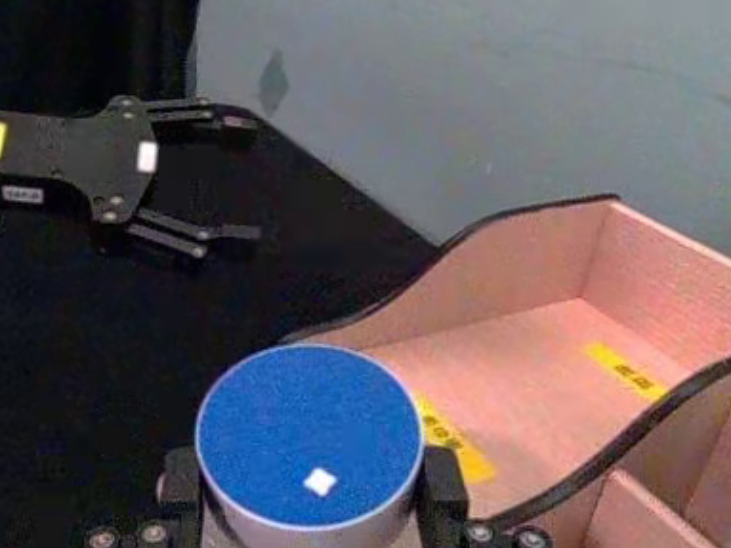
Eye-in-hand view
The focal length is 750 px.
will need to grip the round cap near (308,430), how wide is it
4.5 cm
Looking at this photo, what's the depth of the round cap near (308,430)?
15.3 cm
